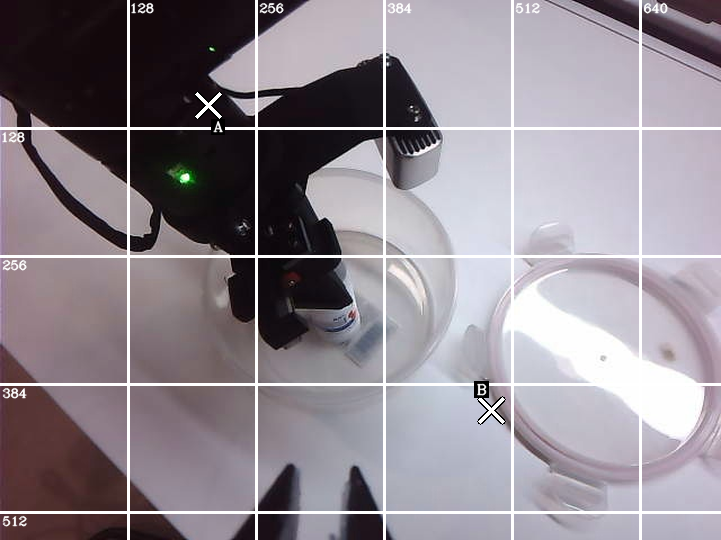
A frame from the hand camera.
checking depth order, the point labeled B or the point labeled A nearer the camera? point labeled A
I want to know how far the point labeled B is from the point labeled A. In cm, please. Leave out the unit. 25.9
